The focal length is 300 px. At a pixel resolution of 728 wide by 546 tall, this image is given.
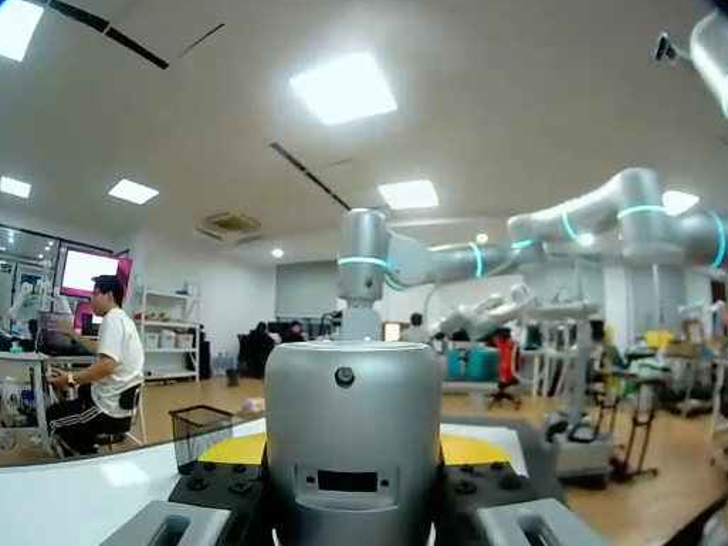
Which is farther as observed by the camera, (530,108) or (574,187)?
(574,187)

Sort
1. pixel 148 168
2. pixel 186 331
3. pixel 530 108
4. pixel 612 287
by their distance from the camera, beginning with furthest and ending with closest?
pixel 186 331
pixel 612 287
pixel 148 168
pixel 530 108

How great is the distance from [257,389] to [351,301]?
442.3cm

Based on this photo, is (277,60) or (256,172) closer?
(277,60)

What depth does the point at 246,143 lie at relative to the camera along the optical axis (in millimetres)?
2455

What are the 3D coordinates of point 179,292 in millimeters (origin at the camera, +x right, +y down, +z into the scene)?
(-3160, 264, 4466)

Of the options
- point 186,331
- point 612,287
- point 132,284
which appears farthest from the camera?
point 186,331

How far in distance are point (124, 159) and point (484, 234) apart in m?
4.848

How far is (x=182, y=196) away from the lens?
330.7cm

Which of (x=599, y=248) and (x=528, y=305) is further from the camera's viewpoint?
(x=599, y=248)

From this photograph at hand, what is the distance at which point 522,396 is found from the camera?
383.0 centimetres

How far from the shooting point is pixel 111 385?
41.07 inches

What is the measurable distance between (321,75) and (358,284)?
1722mm

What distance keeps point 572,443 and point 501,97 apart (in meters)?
2.428

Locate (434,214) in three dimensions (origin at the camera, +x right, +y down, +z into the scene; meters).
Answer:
(0.965, -0.808, 3.996)

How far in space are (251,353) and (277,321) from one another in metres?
0.917

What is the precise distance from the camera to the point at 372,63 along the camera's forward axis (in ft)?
5.086

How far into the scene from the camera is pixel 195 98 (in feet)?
5.776

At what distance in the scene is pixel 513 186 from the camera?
3.029m

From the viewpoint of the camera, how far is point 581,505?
972 millimetres

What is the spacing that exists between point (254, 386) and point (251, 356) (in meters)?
1.045

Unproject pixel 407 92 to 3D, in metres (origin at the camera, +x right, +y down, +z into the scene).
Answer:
(0.318, -1.321, 1.891)

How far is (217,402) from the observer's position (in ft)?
10.761
